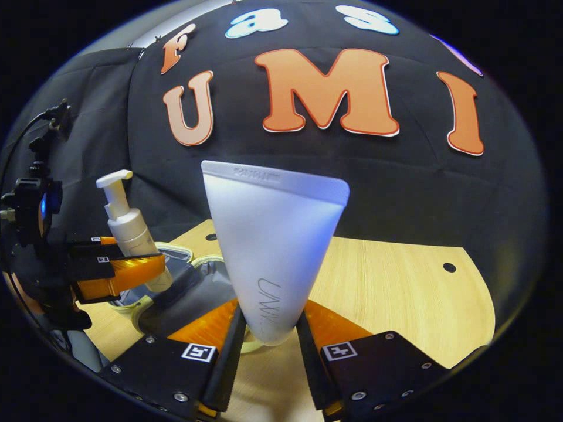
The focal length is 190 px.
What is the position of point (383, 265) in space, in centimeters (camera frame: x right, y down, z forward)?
(29.7, 17.4, 46.2)

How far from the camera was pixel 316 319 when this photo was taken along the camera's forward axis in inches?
3.98

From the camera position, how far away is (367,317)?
0.309 m

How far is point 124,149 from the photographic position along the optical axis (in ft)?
2.146

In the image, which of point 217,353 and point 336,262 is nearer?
point 217,353

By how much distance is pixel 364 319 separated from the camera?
0.305m

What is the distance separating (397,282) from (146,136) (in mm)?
1142

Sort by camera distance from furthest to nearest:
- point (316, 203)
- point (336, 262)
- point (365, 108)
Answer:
point (336, 262)
point (365, 108)
point (316, 203)

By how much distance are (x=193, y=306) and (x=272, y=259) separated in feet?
1.252

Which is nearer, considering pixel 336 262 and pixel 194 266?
pixel 194 266

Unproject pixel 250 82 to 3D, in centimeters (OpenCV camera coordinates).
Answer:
(-8.0, -43.4, 42.8)

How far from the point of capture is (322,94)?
1.285 ft

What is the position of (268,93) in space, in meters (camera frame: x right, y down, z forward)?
(-0.027, -0.378, 0.434)

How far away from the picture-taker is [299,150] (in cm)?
50.2

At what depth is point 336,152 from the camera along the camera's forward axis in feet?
1.543

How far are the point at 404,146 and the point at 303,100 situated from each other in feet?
0.976

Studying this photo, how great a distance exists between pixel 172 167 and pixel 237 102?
1.399 feet

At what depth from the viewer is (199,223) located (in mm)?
796

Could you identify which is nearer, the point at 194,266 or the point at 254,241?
the point at 254,241

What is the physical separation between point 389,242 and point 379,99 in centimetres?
50.3

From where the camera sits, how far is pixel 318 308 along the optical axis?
118 mm

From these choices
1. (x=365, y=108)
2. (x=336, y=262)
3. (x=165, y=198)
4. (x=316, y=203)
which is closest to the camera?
(x=316, y=203)

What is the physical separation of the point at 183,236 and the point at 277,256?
722 mm
